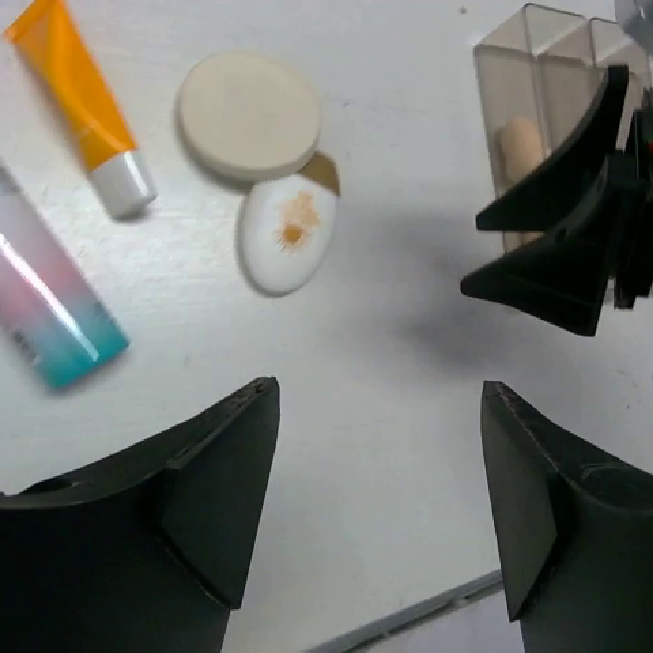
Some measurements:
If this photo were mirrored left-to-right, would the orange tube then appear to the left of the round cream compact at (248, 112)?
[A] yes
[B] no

[B] no

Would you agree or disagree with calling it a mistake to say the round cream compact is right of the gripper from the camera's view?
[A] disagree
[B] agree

[B] agree

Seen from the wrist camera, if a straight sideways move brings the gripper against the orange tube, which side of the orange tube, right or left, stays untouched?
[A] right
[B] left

[B] left

